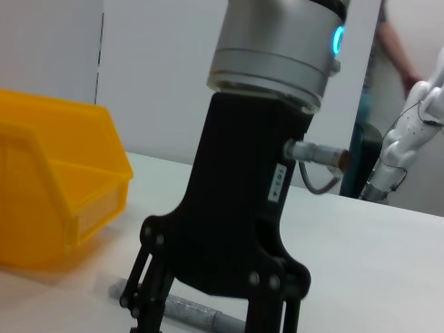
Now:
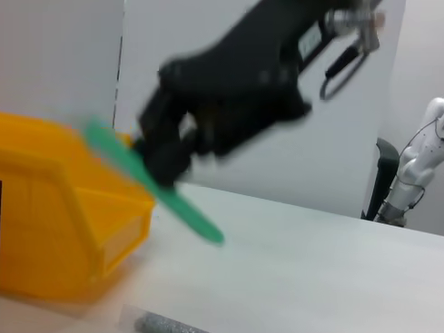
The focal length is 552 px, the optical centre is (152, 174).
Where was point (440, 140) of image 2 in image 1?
[423, 122]
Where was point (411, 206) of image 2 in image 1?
[394, 188]
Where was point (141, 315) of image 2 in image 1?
[115, 282]
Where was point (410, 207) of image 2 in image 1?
[393, 189]
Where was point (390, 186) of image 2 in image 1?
[373, 168]
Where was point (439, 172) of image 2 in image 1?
[422, 154]
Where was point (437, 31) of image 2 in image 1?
[422, 14]
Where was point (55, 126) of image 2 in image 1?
[32, 98]
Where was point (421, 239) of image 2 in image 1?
[396, 214]
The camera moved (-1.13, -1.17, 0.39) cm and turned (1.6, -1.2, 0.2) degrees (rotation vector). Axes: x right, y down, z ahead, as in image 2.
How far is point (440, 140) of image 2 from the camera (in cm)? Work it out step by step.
In image 1: (423, 122)
Lens distortion: small
Corrected for the turn = (423, 122) rotated by (-1.6, 1.2, -0.2) degrees = (437, 136)
Disparity in y = 136 - 140 = -4 px, too small to triangulate
Depth by eye ~ 176.1 cm
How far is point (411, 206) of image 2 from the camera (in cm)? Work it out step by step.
In image 1: (394, 188)
Lens distortion: small
Corrected for the turn = (394, 188) rotated by (-1.6, 1.2, -0.2) degrees = (408, 203)
Disparity in x = 408 - 411 = -3 px, too small to triangulate
Depth by eye ~ 190.5 cm
